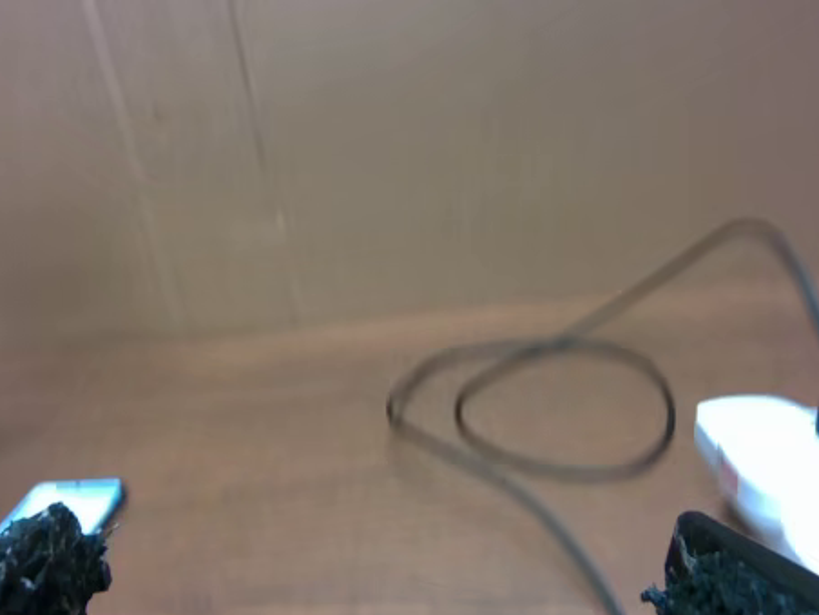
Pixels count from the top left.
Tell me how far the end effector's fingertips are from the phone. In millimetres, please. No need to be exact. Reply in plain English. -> The fingertips are 393 millimetres from the phone.
